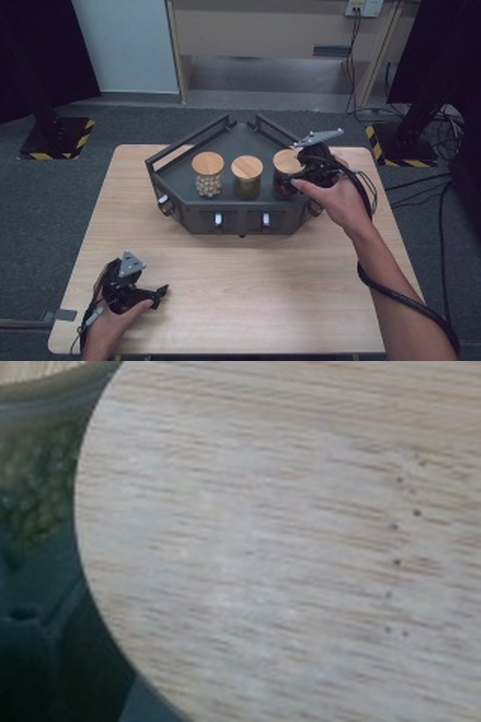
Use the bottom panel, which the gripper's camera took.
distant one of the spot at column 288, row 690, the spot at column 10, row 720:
the spot at column 10, row 720
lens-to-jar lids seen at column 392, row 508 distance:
6 centimetres
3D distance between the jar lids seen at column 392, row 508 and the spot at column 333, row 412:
1 centimetre
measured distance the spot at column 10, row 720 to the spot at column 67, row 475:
7 centimetres
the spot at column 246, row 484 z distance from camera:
6 centimetres
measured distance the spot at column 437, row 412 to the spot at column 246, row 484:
2 centimetres
